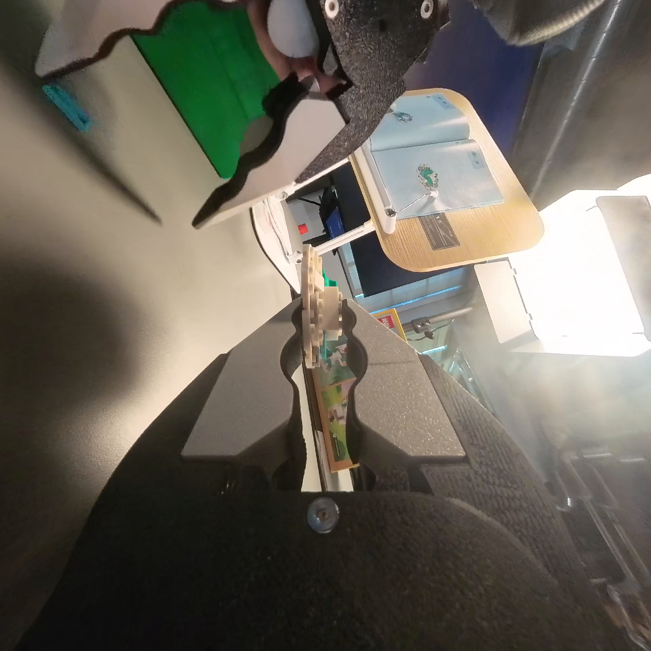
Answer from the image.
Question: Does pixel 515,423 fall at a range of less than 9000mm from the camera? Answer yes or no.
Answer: yes

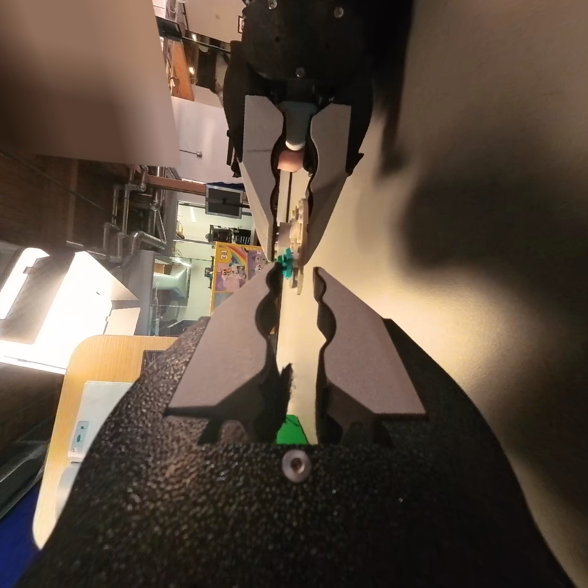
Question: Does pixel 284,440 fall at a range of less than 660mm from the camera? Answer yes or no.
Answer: yes

